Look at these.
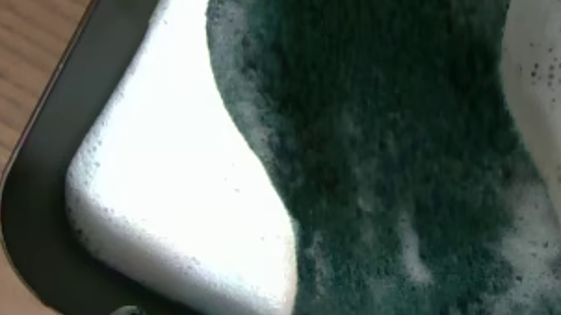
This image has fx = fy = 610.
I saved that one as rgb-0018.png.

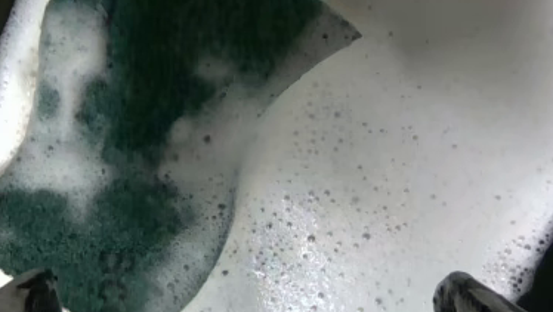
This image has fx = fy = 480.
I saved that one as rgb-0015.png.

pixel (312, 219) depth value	0.169 m
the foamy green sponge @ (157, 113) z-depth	0.136 m
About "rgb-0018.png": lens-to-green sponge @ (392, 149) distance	0.145 m
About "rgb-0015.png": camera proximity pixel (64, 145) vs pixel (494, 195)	pixel (64, 145)
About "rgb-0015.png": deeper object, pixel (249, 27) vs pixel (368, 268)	pixel (368, 268)
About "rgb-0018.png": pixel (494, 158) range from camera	0.143 m
